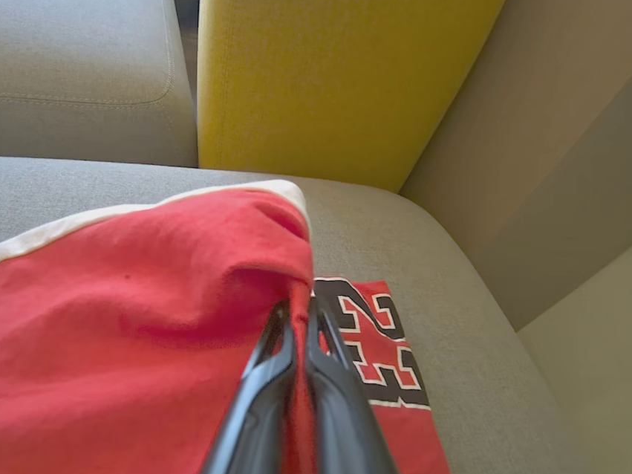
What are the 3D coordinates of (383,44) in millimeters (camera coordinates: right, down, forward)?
(71, -204, 417)

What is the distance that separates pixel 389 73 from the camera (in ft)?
1.433

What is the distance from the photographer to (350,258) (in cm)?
32.7

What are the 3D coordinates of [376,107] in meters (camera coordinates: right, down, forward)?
(0.071, -0.154, 0.461)

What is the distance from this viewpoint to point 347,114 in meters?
0.466

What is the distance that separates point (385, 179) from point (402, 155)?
0.039 m

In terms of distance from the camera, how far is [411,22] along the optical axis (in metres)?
0.404

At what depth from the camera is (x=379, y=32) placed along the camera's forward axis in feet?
1.344

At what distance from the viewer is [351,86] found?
447 millimetres

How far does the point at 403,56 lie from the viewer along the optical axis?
42.4 cm

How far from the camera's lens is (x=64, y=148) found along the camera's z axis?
42.3 centimetres

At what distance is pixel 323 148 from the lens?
49.1cm

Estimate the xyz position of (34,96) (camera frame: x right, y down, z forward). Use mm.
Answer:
(-307, -155, 392)
